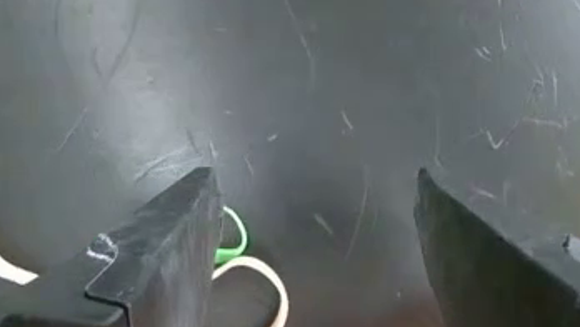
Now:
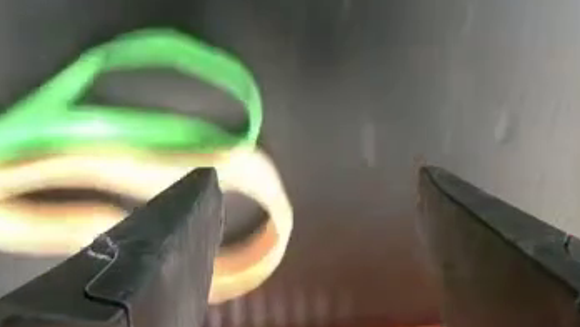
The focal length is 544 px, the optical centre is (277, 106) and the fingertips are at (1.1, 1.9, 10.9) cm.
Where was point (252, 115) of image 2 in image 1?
[243, 234]
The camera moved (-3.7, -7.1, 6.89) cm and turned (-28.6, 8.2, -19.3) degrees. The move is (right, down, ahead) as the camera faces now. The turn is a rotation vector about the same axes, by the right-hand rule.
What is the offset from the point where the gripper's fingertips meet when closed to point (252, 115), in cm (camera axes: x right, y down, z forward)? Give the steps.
Same point in image 1: (243, 234)
Lens distortion: small
Corrected for the turn = (243, 234) rotated by (28.6, -8.2, 19.3) degrees = (167, -72)
Disparity in y = -72 - 115 = -187 px
Pixels from centre = -72 - 106 = -178 px
Depth = (focal length * move down - pixels from centre * move ahead) / disparity = (544 * (-7.1) - (-178) * 6.89) / (-187) = (-3862.4 - (-1226.42)) / (-187) = -2635.98 / (-187) = 14.1 cm
Right of the camera = (x - centre x) * depth / focal length = (252 - 277) * 14.1 / 544 = -0.6 cm
Down from the camera = (y - centre y) * depth / focal length = (115 - 106) * 14.1 / 544 = 0.2 cm
Offset = (right, down, depth) - fingertips = (-0.6, 0.2, 14.1) - (1.1, 1.9, 10.9) = (-1.7, -1.7, 3.2) cm
Between the fingers? no
